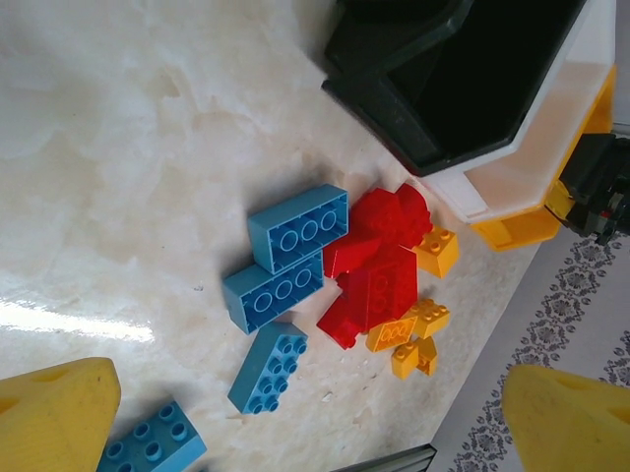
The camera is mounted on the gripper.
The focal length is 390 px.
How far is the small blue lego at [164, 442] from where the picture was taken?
22.1 cm.
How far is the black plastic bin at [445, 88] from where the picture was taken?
27.5 cm.
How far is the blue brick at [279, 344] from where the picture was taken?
26.3 cm.
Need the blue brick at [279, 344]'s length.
6.9 cm.
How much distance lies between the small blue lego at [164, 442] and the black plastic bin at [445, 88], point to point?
29.4 cm.
